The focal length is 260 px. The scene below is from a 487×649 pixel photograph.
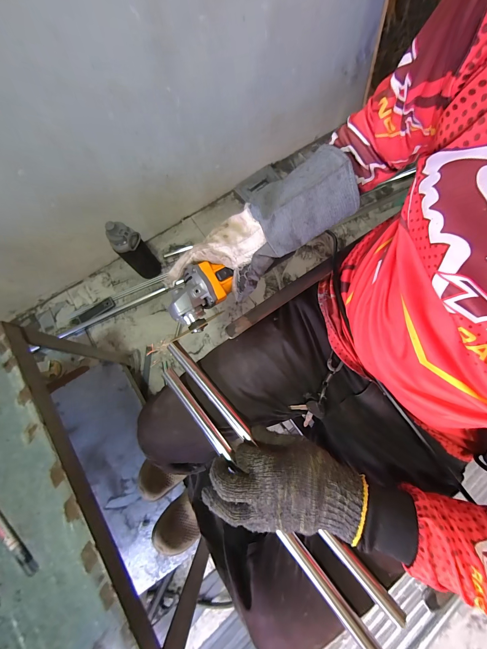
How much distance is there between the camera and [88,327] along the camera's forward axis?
992mm

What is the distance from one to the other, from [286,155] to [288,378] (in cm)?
119.3

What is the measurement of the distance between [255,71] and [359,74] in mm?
541

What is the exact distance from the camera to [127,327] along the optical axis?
39.29 inches

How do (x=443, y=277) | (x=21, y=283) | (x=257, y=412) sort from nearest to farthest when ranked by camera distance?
(x=443, y=277)
(x=257, y=412)
(x=21, y=283)

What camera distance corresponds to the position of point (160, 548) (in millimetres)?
614

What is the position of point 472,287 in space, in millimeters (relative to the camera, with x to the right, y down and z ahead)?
(190, -31, 214)

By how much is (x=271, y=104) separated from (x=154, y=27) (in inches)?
19.64

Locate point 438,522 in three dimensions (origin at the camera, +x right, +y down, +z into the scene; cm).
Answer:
(18.9, 19.2, 24.9)

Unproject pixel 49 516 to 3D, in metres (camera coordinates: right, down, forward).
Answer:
(-0.282, 0.278, 0.373)

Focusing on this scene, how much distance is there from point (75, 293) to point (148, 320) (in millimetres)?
328

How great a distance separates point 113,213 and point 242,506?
3.221 ft

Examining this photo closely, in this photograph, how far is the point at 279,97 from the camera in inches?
37.44

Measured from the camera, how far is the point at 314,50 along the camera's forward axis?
86.9 centimetres

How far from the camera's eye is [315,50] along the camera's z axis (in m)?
0.874

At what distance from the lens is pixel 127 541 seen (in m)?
0.698

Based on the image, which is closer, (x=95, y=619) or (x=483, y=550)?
(x=483, y=550)

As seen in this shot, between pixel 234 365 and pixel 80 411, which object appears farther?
pixel 80 411

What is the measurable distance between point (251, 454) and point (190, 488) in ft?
1.650

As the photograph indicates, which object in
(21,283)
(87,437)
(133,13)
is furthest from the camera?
(21,283)

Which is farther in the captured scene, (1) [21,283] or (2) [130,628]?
(1) [21,283]

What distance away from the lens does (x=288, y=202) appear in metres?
0.340

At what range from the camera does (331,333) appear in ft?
1.224
